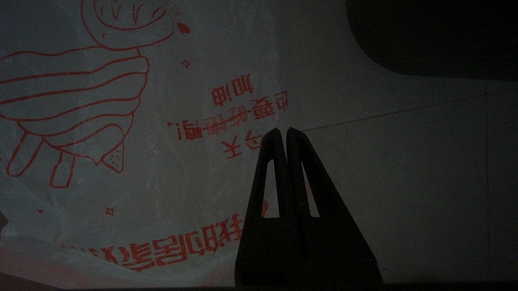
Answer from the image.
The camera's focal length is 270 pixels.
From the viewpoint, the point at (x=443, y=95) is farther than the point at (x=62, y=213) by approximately 14.3 centimeters.
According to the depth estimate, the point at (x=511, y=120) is 39.9 centimeters from the camera.
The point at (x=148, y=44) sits 26.4 centimeters from the camera.
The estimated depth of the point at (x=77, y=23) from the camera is 27.9 centimeters.
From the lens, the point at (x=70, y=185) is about 26.0 centimeters away.
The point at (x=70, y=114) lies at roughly 26.1 centimeters from the camera.
